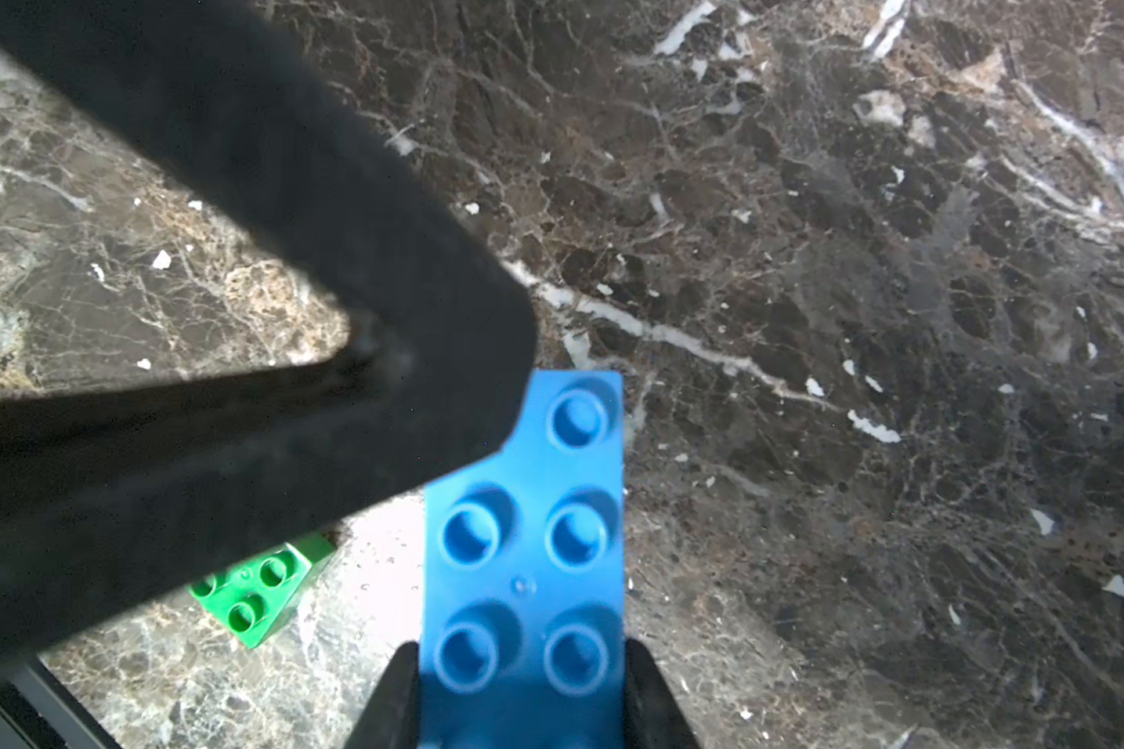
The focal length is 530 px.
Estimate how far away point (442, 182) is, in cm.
19.3
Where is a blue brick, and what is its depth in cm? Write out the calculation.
Location: (525, 580)
Edge pixels: (424, 596), (624, 596)
Apparent size = 624 - 424 = 200 px
Actual size ≈ 3.0 cm
Depth = focal length * actual size / apparent size = 530 * 3.0 / 200 = 8.0 cm
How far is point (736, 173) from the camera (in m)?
0.18
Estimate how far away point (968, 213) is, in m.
0.18
